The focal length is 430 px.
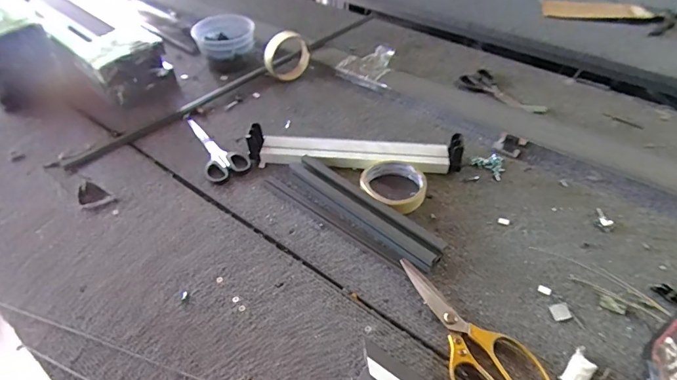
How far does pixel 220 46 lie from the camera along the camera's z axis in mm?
865

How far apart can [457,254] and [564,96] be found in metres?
0.443

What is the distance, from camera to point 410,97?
0.779 m

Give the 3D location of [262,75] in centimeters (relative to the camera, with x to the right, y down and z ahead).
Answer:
(-14.9, -22.6, 84.0)

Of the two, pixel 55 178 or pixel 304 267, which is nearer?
pixel 304 267

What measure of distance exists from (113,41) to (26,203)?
0.347m

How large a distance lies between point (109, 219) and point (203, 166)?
15.0cm

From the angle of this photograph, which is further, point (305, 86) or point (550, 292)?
point (305, 86)

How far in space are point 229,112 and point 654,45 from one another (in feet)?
4.129

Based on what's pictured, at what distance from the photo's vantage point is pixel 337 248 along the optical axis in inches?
21.09

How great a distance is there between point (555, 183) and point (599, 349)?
254 mm

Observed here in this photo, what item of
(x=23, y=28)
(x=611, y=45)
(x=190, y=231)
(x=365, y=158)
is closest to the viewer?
(x=190, y=231)

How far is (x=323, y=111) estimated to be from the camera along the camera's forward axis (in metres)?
0.762

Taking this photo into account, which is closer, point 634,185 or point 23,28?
point 634,185

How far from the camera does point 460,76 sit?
0.820 meters

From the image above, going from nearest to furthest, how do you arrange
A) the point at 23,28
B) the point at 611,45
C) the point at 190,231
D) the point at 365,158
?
1. the point at 190,231
2. the point at 365,158
3. the point at 23,28
4. the point at 611,45

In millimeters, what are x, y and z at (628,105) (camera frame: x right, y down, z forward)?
(512, -150, 754)

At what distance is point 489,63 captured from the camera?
2.843 ft

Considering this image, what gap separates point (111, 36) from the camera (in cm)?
80.1

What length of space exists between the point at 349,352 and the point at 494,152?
396mm

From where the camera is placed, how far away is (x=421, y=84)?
2.615 feet

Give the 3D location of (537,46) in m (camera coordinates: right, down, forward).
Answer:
(0.582, -0.419, 1.250)

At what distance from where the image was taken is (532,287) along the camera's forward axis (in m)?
0.491
